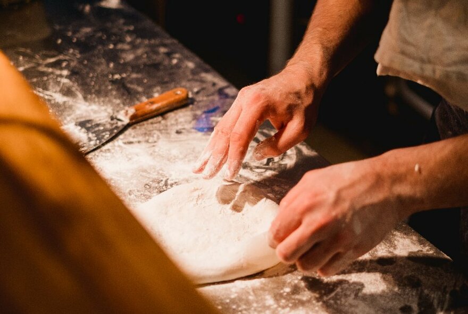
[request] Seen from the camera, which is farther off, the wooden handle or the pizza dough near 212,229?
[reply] The wooden handle
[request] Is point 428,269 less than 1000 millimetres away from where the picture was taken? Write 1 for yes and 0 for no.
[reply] 1
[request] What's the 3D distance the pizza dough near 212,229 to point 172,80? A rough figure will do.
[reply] 446 millimetres
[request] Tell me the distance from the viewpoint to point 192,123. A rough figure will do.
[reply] 1109 millimetres
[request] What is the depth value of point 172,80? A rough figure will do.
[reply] 1232 millimetres
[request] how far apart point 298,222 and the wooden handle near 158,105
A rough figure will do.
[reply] 450 millimetres
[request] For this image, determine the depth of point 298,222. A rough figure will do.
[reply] 746 millimetres
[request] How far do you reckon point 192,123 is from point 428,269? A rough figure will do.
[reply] 464 millimetres
